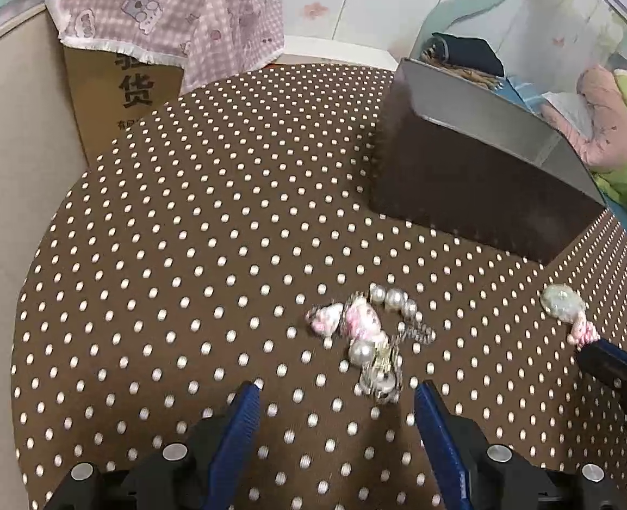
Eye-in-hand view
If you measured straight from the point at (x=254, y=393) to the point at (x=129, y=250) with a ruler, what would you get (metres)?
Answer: Somewhere around 0.102 metres.
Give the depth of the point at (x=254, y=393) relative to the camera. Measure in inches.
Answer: Around 4.2 inches.
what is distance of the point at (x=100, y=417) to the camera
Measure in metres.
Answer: 0.105 metres.
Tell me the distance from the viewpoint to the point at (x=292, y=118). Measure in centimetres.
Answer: 24.6 centimetres, roughly.
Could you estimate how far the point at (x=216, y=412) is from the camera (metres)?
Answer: The depth is 0.117 metres.
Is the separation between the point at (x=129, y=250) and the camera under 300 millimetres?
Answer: yes
